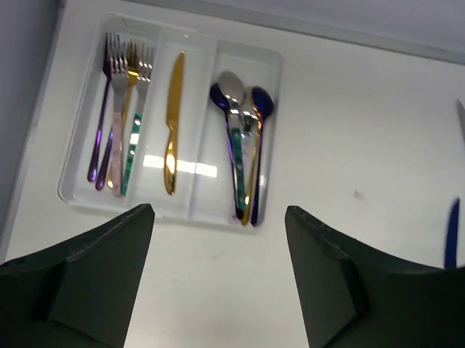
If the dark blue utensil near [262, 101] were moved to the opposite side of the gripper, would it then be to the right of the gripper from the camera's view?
no
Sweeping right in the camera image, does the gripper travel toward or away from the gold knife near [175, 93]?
away from
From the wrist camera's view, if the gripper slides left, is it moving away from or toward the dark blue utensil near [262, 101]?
away from
